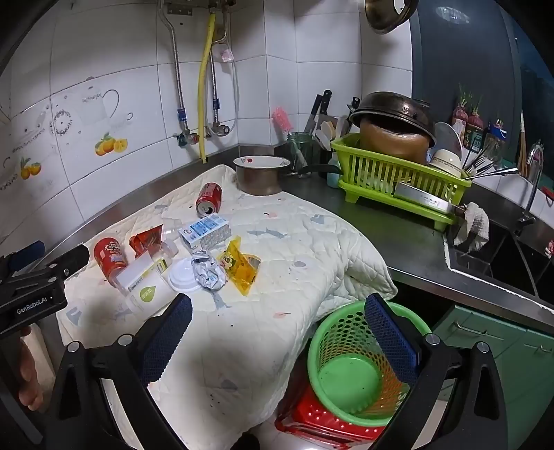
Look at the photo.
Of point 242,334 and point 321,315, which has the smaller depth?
Point 242,334.
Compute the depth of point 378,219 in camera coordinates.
About 55.3 cm.
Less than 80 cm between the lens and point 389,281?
Yes.
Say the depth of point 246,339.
About 29.4 cm.
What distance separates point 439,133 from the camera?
About 48.7 cm.
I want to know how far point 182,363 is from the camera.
About 25.4 cm.
